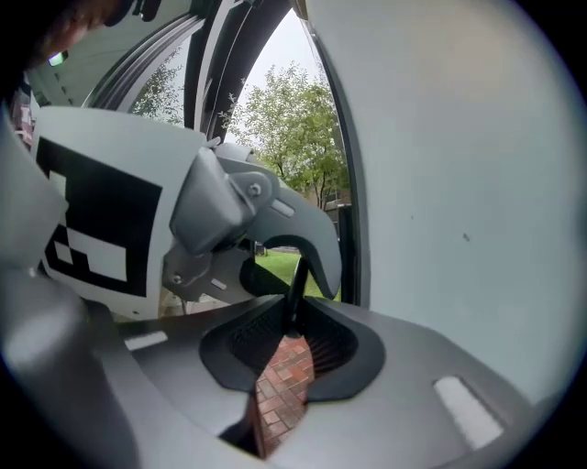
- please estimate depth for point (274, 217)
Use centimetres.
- Approximately 9 centimetres.
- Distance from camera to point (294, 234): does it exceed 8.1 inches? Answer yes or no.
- no
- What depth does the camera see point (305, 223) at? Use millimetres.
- 96 millimetres or so.
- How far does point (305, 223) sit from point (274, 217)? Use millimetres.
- They're about 22 millimetres apart.
